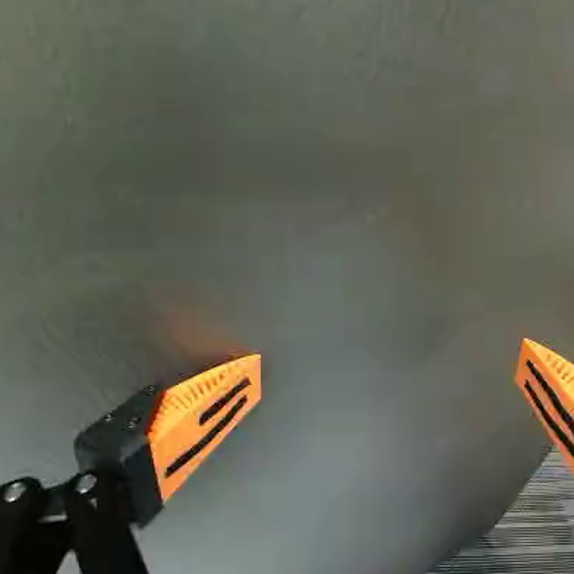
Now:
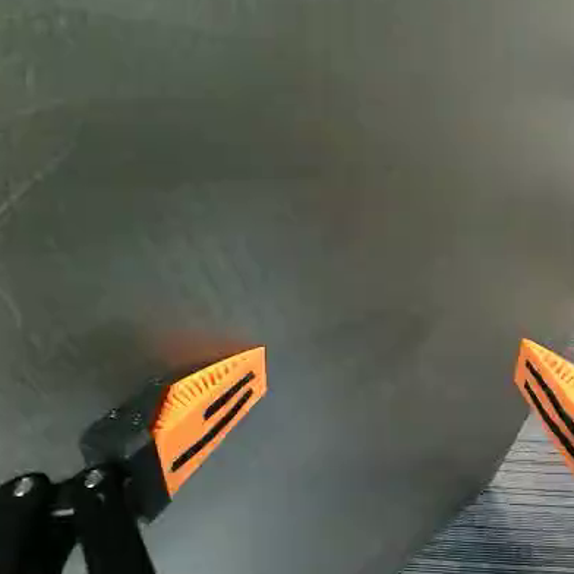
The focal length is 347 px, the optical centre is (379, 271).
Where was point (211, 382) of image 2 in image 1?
moved
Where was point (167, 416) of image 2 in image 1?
moved
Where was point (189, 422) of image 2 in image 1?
moved
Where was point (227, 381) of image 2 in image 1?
moved
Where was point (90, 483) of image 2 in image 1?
on the gripper
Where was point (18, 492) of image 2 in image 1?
on the gripper
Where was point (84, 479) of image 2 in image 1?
on the gripper
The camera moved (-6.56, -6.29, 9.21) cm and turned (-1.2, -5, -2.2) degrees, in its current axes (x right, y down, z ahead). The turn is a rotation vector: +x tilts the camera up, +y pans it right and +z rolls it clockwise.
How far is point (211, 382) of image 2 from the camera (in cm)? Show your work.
Same point in image 1: it moved, so can't triangulate
Depth ≈ 14.4 cm
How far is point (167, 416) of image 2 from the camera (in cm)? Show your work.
Same point in image 1: it moved, so can't triangulate
Depth ≈ 12.2 cm
